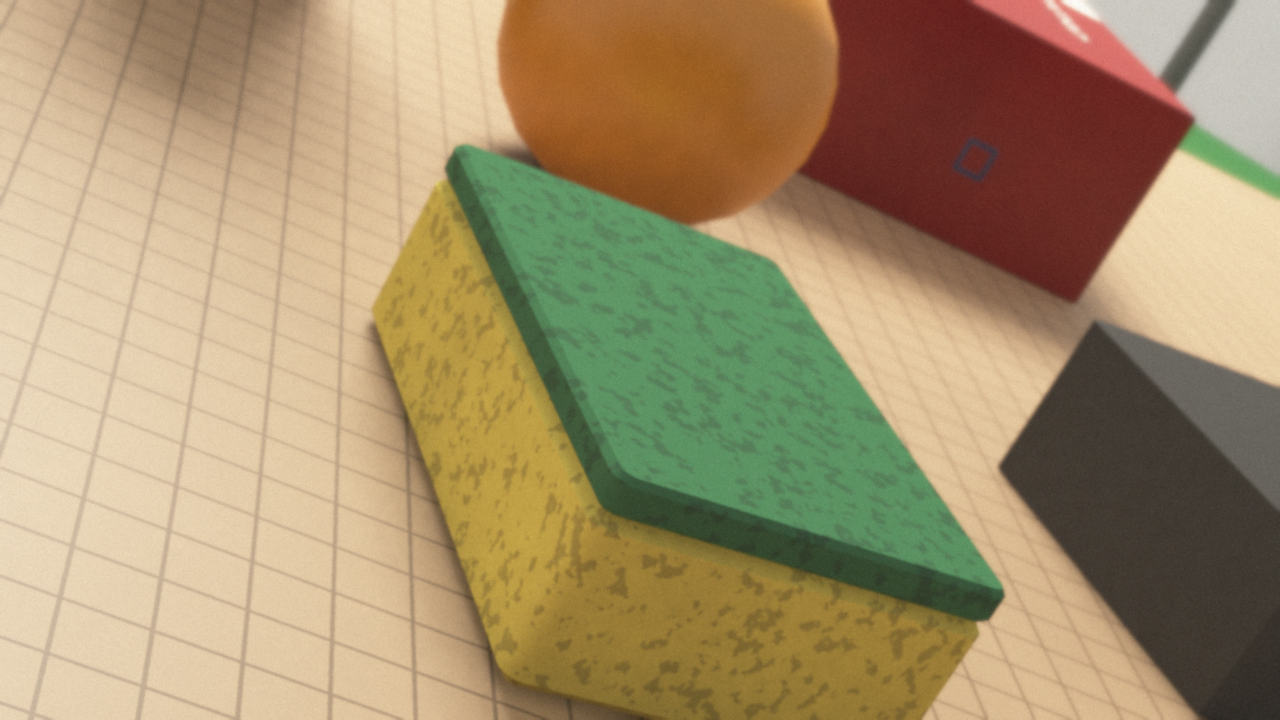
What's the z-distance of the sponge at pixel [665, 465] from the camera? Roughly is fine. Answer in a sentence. Relative to the camera, the sponge at pixel [665, 465] sits at a depth of 28 centimetres.
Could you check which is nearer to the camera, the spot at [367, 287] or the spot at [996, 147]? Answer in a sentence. When the spot at [367, 287] and the spot at [996, 147] are compared by distance to the camera, the closer is the spot at [367, 287].
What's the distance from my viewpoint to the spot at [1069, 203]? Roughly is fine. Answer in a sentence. The spot at [1069, 203] lies at roughly 60 centimetres from the camera.
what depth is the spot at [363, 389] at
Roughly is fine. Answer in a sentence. In camera coordinates, the spot at [363, 389] has a depth of 34 centimetres.
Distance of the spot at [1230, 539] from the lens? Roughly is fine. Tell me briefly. The depth of the spot at [1230, 539] is 39 centimetres.
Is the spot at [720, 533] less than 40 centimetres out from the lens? yes
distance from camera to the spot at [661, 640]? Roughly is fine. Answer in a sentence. From the viewpoint of this photo, the spot at [661, 640] is 28 centimetres away.
